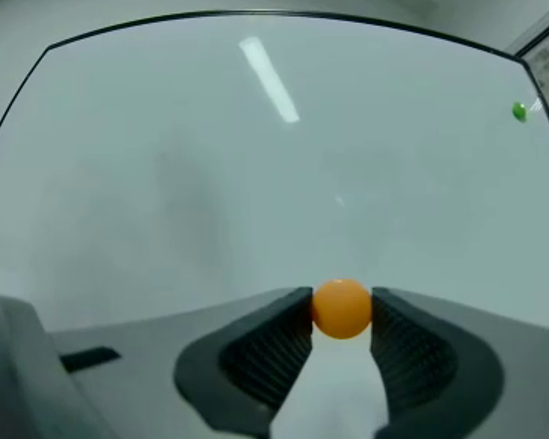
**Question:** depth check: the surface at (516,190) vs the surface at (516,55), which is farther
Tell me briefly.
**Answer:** That's the surface at (516,55).

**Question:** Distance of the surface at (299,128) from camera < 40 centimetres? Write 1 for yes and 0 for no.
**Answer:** 1

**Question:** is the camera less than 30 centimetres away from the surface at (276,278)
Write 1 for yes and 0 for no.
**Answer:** 1

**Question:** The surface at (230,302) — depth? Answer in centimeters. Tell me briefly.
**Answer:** Looks like 22.5 centimetres.

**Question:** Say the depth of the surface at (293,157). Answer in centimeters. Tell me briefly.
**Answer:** It's about 24.3 centimetres away.

